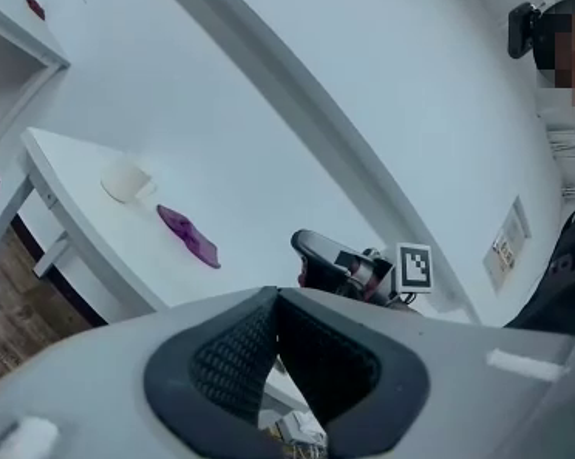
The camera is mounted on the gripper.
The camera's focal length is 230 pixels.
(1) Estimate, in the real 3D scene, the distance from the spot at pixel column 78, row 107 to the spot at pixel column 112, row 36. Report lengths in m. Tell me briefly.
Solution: Best guess: 0.354 m.
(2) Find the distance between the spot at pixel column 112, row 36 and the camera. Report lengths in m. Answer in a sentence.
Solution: The camera is 0.628 m from the spot at pixel column 112, row 36.
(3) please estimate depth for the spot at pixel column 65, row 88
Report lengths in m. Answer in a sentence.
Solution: It's 0.634 m away.
